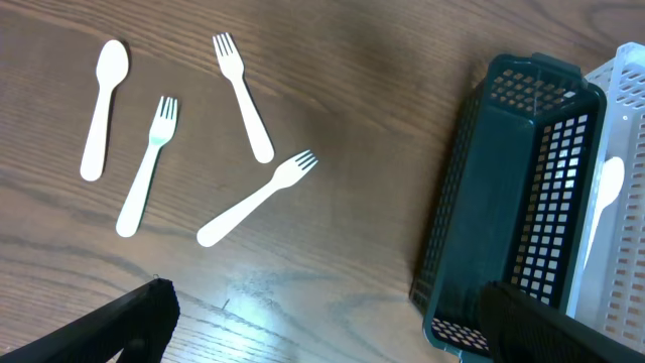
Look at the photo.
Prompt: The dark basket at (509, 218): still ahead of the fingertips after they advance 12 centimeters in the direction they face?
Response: Yes.

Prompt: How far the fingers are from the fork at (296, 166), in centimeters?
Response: Approx. 29.0 centimeters.

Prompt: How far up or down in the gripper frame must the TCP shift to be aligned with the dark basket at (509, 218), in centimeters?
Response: Down by 14.2 centimeters.

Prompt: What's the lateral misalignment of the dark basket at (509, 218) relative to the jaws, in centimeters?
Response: Right by 22.5 centimeters.

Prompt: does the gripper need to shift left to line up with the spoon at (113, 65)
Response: Yes.

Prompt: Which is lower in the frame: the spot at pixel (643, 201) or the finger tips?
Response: The finger tips.

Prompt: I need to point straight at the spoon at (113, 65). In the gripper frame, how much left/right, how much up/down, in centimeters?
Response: Left by 24.5 centimeters, up by 2.9 centimeters.

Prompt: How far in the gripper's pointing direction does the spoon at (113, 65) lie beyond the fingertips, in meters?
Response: Approx. 0.324 meters.

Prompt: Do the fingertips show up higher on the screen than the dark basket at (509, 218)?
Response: No.

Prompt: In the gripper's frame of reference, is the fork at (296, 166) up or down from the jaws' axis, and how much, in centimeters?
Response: Down by 7.9 centimeters.

